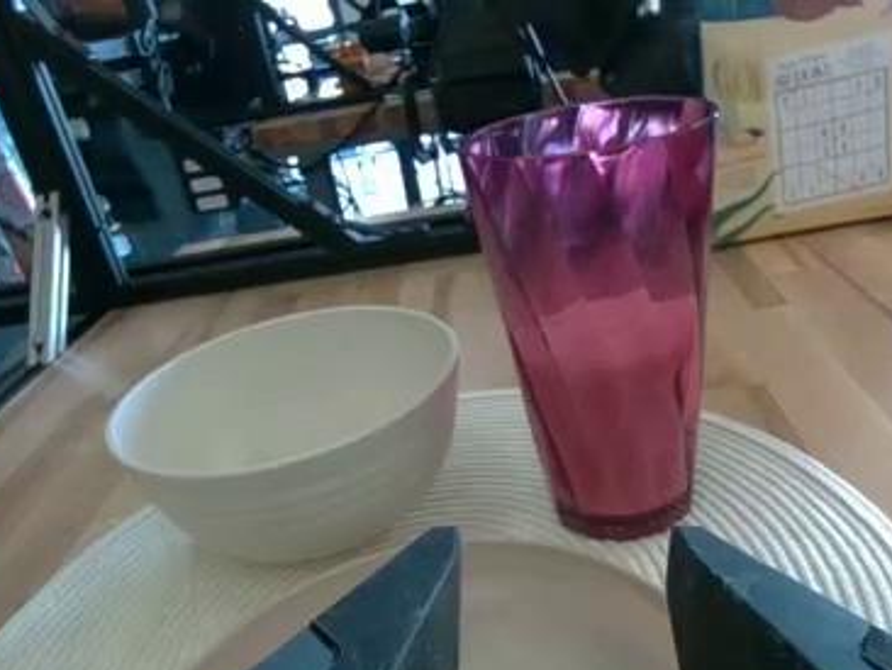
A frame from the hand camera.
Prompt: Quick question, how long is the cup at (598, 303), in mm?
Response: approx. 170 millimeters

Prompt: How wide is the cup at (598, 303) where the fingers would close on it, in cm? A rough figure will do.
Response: approx. 7 centimeters

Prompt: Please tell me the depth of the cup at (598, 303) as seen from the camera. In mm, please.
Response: approx. 267 millimeters

